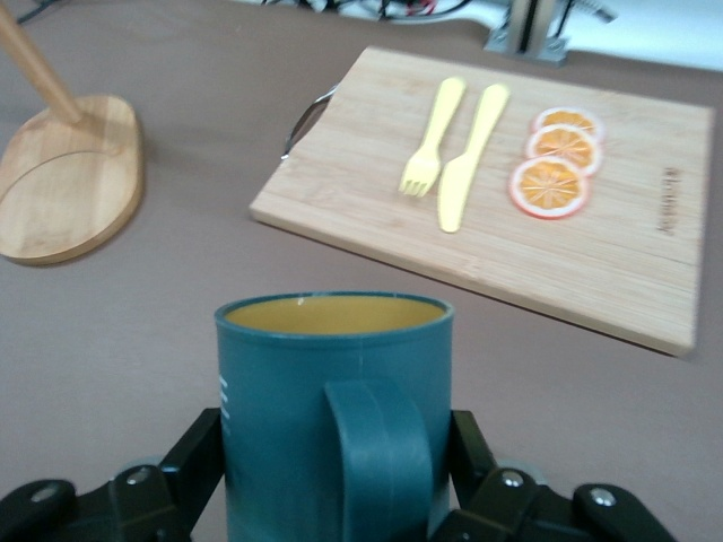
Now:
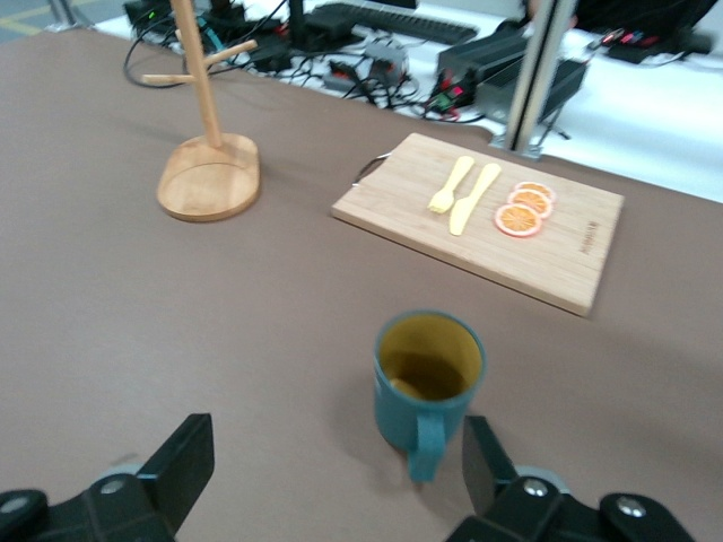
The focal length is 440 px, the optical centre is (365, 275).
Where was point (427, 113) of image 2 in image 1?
[387, 7]
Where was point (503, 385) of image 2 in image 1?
hidden
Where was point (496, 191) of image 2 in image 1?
[506, 134]
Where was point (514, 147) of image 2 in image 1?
[525, 46]
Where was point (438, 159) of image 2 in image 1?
[410, 90]
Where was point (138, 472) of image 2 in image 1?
on the gripper
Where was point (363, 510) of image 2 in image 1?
out of view
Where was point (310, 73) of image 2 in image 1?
out of view
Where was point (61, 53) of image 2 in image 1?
out of view
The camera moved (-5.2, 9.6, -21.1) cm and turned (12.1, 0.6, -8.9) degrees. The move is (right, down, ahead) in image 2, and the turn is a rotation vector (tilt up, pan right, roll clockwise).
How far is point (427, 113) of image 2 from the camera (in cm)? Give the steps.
In image 1: (387, 7)
Lens distortion: small
With the camera's turn undone = (387, 7) rotated by (-12.1, -0.6, 8.9) degrees = (411, 127)
Parallax in x = 411 − 427 = -16 px
Pixels from centre = 411 − 365 = 46 px
Depth = (focal length × move right − pixels from centre × move ahead) / parallax = (440 × (-5.2) − 46 × (-21.1)) / (-16) = (-2288 − (-970.6)) / (-16) = -1317.4 / (-16) = 82.3 cm
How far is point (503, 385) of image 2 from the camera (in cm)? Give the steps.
In image 1: hidden, so can't triangulate
Depth by eye ≈ 41.4 cm
